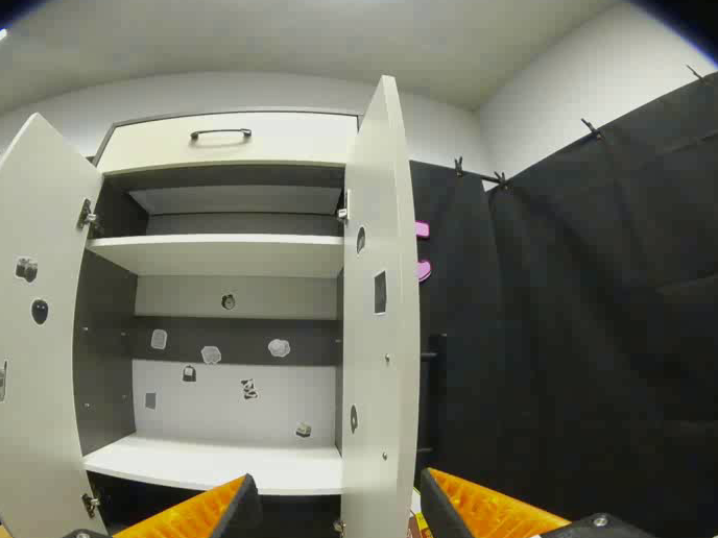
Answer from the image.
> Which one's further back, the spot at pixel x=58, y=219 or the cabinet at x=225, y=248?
the cabinet at x=225, y=248
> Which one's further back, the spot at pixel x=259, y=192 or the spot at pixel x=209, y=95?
the spot at pixel x=209, y=95
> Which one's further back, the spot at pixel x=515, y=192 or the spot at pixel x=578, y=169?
the spot at pixel x=515, y=192
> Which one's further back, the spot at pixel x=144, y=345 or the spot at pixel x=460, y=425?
the spot at pixel x=460, y=425
